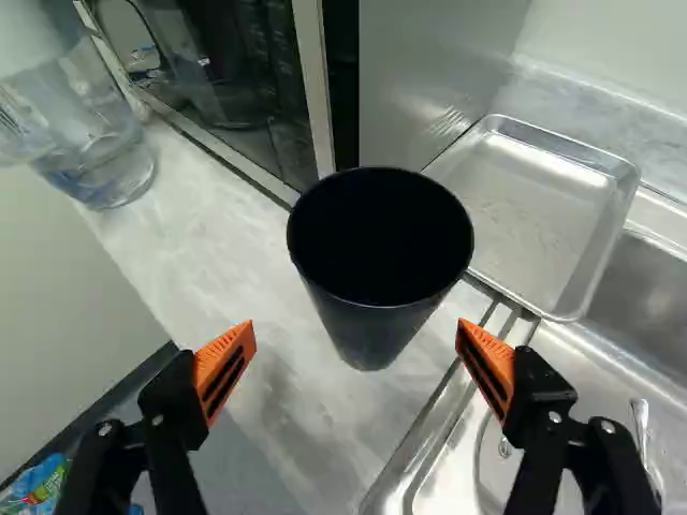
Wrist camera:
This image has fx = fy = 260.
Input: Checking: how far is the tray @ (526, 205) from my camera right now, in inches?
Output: approx. 13.9 in
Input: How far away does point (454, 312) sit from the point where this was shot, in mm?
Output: approx. 279 mm
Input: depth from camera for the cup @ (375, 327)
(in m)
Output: approx. 0.123 m
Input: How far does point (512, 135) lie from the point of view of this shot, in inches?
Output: approx. 17.0 in
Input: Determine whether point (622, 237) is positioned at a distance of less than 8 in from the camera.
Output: no
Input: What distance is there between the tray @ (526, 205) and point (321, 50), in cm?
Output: approx. 33.4 cm
